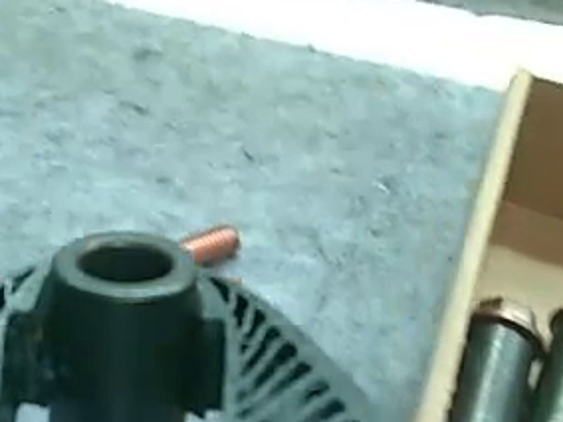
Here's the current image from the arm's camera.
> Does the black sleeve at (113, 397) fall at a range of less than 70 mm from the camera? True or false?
false
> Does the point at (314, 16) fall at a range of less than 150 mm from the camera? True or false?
false
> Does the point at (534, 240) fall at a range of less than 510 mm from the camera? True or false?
true
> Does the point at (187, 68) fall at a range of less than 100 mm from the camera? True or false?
false
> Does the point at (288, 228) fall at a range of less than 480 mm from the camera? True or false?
true
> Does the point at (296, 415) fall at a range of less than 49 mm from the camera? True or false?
false
